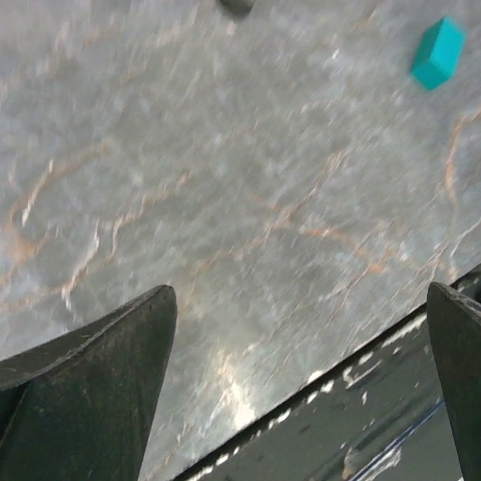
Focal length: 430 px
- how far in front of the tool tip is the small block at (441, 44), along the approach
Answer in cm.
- 25.2 centimeters
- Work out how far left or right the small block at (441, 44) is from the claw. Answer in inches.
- right: 4.3 inches
